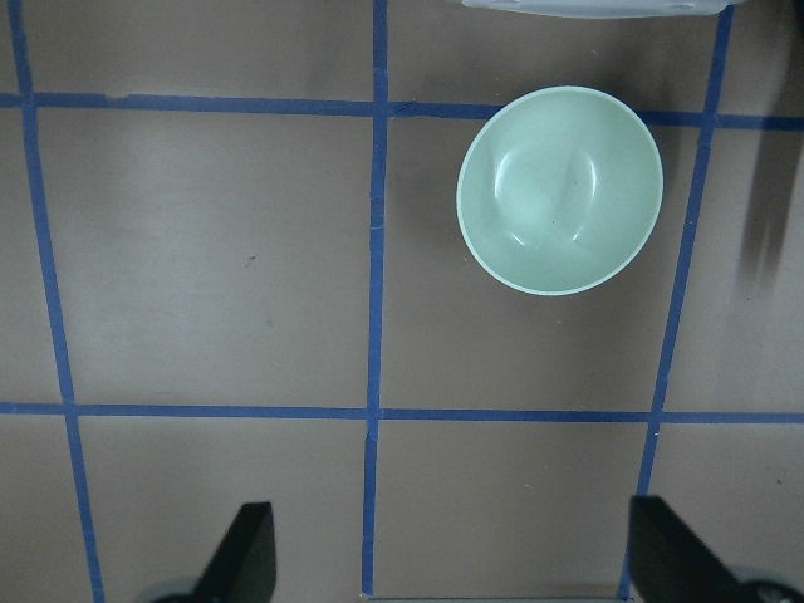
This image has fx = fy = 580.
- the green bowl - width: 13.4 centimeters.
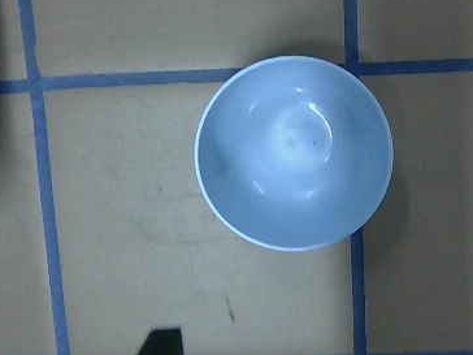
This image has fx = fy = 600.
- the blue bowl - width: 13.8 centimeters.
